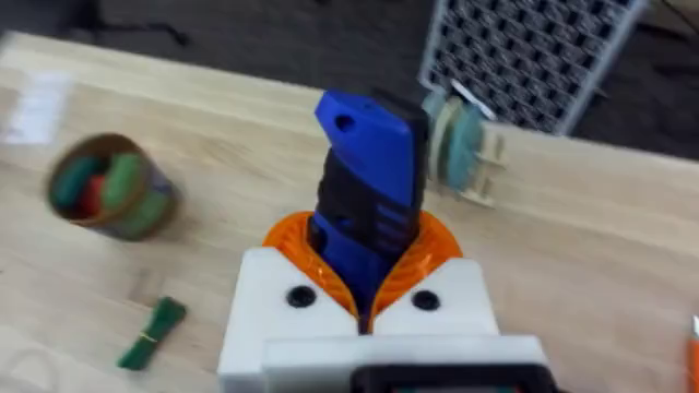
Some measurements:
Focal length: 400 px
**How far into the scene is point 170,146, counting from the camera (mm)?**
Roughly 673 mm.

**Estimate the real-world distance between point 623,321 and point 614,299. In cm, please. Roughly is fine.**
Roughly 3 cm.

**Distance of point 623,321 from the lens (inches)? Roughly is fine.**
Roughly 19 in.

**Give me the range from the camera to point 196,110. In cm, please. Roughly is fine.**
Roughly 70 cm.

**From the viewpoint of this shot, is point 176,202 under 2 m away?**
Yes.

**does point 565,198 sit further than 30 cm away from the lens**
Yes.

